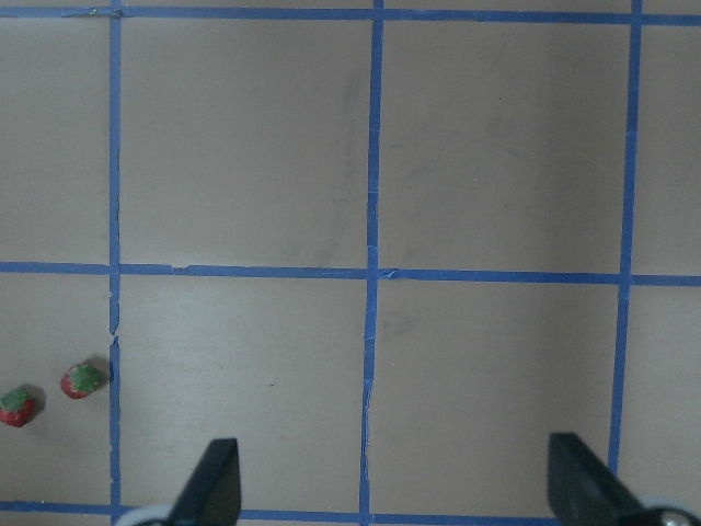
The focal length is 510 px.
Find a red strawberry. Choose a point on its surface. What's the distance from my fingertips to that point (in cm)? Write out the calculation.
Where the fingertips would meet: pixel (390, 447), depth ~ 16.0 cm
Red strawberry: pixel (18, 402), depth ~ 46.8 cm
Ahead = object depth - fingertip depth = 46.8 - 16.0 = 30.8 cm
Right of the fingertips ~ -32.1 cm
Down from the fingertips ~ 7.0 cm
Straight-line distance = sqrt(ahead**2 + right**2 + down**2) = sqrt(30.8**2 + (-32.1)**2 + 7.0**2) = 45.0 cm
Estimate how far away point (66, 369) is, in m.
0.487
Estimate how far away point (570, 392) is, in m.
0.482
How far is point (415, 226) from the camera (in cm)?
47.3
